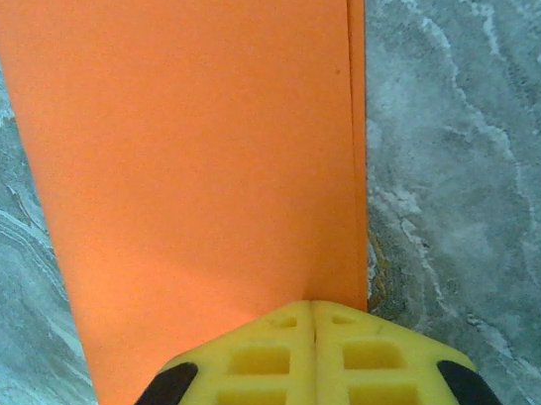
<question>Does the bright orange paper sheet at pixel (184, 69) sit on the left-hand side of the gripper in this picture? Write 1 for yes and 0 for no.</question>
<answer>1</answer>
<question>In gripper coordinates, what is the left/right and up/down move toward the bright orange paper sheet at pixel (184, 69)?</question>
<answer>Left 0.029 meters, up 0.056 meters.</answer>
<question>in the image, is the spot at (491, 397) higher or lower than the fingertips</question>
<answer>Lower.</answer>
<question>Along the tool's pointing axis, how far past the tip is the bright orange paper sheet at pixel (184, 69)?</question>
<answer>0.017 meters.</answer>
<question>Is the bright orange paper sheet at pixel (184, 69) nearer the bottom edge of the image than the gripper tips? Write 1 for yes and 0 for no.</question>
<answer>0.</answer>
